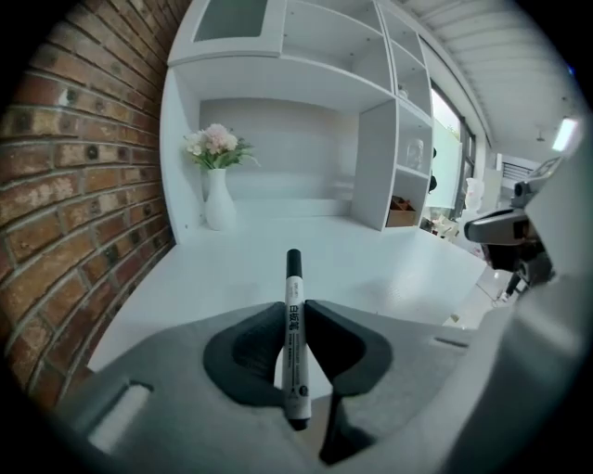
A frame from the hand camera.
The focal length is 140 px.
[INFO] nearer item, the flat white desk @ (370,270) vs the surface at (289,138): flat white desk @ (370,270)
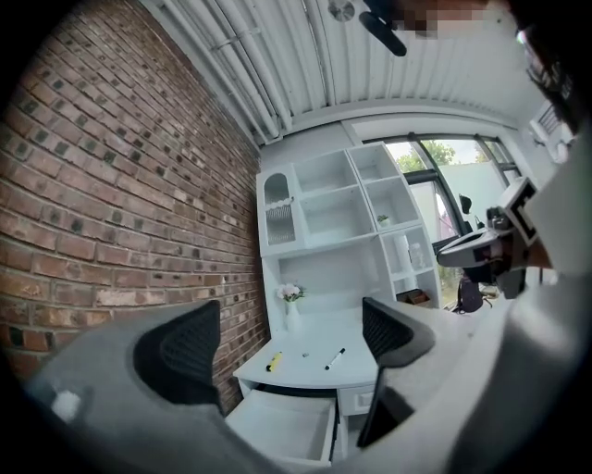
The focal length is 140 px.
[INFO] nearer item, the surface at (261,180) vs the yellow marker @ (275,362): yellow marker @ (275,362)
